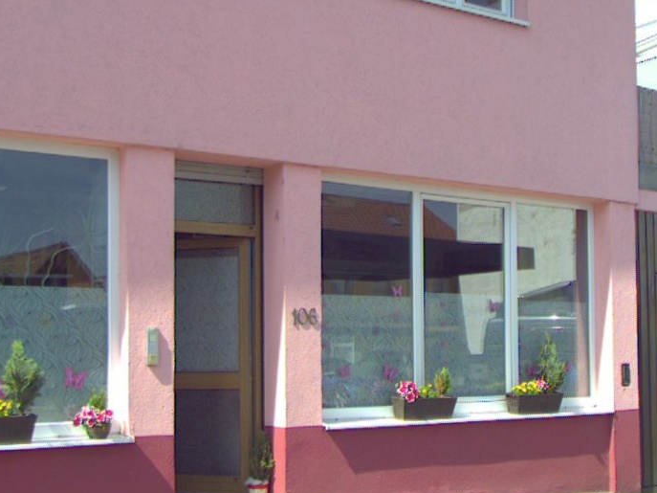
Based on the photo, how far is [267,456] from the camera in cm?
741

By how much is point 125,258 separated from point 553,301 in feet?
15.1

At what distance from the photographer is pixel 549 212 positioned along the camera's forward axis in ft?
33.0

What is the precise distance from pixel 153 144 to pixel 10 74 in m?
1.07

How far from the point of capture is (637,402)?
958 cm

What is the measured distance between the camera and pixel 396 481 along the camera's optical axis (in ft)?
25.8

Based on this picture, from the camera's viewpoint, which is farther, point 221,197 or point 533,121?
point 533,121

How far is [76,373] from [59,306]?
1.54ft

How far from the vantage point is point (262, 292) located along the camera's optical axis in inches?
300

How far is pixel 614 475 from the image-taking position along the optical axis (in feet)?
30.7

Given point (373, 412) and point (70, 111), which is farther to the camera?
point (373, 412)

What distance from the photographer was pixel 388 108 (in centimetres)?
802

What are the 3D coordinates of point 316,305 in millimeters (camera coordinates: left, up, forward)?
(106, -455, 7456)

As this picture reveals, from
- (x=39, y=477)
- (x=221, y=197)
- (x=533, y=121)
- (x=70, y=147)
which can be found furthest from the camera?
(x=533, y=121)

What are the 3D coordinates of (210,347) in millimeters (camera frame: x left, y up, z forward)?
(981, -802, 7748)

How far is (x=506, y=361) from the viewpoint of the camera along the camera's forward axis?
8937 millimetres

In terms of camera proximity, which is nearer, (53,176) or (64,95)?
(64,95)

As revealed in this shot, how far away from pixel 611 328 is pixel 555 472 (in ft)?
5.05

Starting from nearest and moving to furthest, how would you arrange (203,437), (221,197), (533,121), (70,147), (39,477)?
(39,477) < (70,147) < (221,197) < (203,437) < (533,121)

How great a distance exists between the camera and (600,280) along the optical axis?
9611mm

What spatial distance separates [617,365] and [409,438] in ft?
8.88

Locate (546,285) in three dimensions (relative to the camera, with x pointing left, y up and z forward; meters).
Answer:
(-2.26, -0.40, 9.89)

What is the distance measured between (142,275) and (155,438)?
113 centimetres
